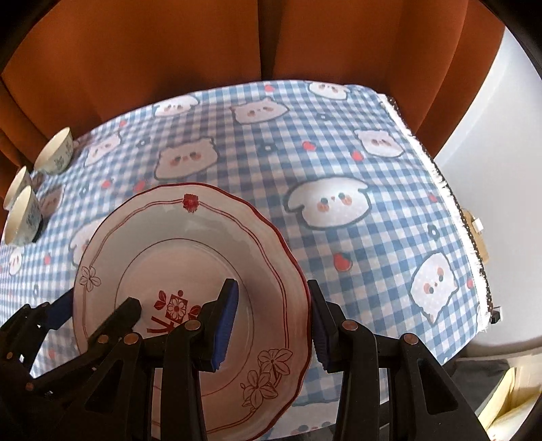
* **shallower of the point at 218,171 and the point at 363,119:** point at 218,171
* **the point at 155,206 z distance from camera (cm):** 12
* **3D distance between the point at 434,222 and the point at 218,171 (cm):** 32
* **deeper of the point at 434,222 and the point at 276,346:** point at 434,222
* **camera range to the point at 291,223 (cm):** 23
